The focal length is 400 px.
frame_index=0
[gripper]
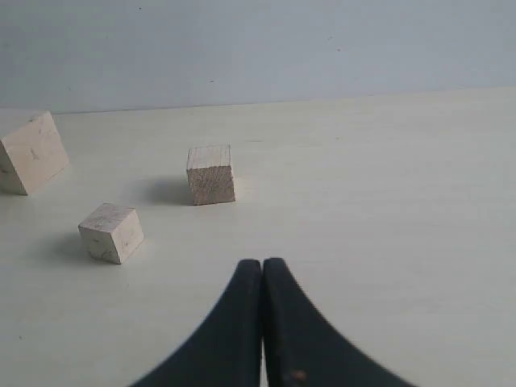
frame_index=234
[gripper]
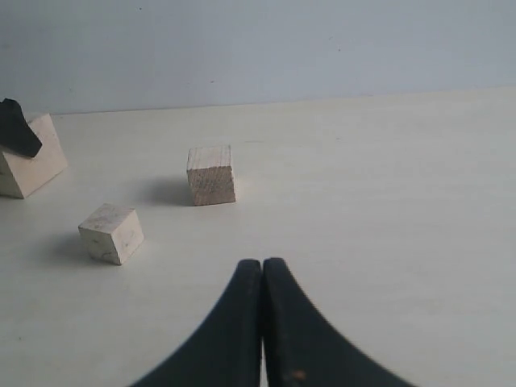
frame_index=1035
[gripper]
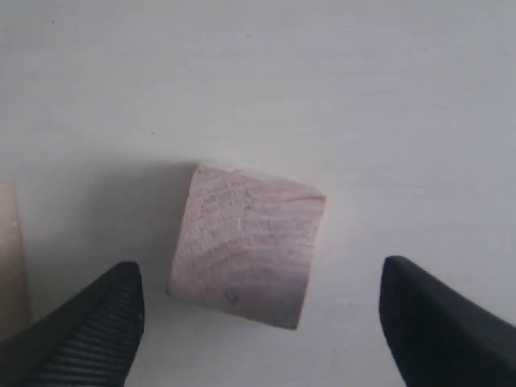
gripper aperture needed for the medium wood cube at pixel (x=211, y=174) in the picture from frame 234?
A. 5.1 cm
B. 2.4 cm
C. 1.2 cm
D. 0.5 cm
A
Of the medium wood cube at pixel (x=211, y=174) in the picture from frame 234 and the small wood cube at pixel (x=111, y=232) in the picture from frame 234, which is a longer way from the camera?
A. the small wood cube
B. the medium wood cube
B
